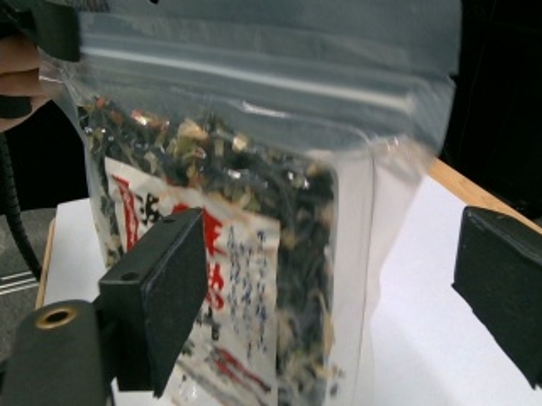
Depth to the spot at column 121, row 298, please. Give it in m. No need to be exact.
0.07 m
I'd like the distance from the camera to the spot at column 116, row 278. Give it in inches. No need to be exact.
3 in
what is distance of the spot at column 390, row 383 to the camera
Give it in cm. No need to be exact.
29 cm
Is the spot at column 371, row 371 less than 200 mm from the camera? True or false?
false
